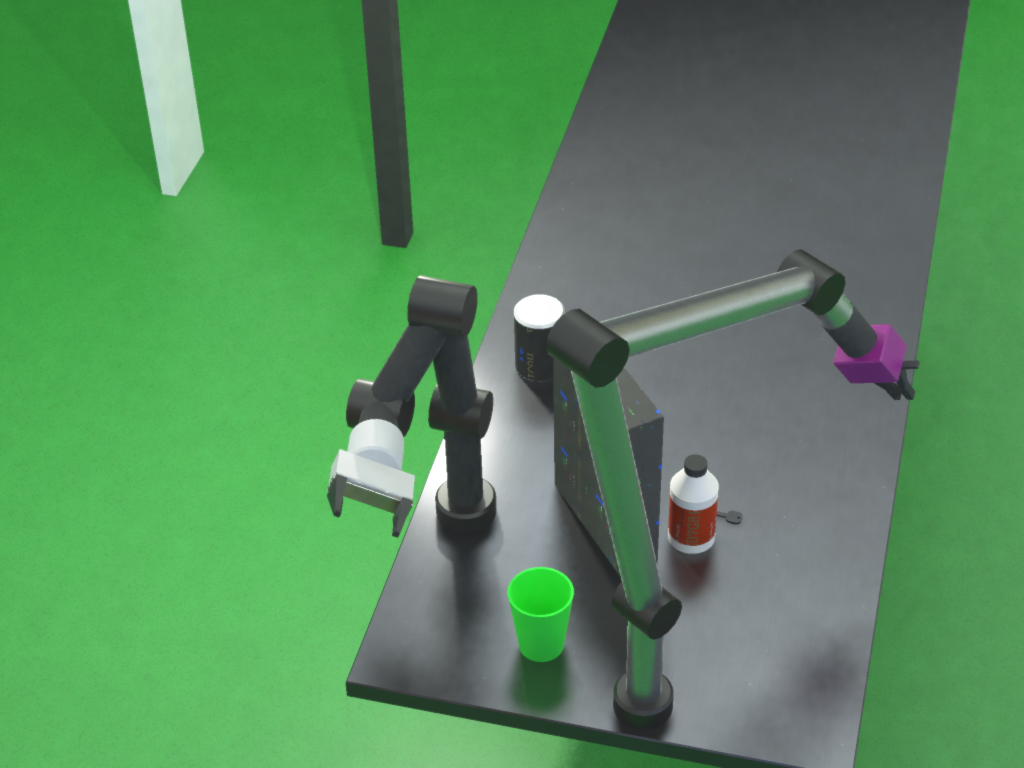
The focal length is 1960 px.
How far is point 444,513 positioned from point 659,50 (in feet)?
4.002

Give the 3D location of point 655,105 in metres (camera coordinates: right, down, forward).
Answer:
(0.247, -0.480, 3.374)

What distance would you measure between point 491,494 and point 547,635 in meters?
0.279

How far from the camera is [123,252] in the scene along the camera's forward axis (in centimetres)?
412.8

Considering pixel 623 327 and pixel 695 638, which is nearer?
pixel 623 327

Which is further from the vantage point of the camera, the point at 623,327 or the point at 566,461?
the point at 566,461

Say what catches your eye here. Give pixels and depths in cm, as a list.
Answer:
- can (534, 336): 279.5 cm
- bottle (693, 507): 254.3 cm

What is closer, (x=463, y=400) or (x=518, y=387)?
(x=463, y=400)

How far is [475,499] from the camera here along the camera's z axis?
103.19 inches

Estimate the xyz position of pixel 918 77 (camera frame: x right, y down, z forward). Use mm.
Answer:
(710, -535, 3421)

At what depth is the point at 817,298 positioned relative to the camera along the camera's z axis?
2262 millimetres

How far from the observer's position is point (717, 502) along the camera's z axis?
2.571 meters

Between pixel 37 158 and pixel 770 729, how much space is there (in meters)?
2.598

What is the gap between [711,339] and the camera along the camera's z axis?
2.920 m

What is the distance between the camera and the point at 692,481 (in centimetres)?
253.4

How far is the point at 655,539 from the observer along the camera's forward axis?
2.542 metres

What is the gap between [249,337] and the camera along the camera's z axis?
3.917 m

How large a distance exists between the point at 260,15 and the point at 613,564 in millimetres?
2612
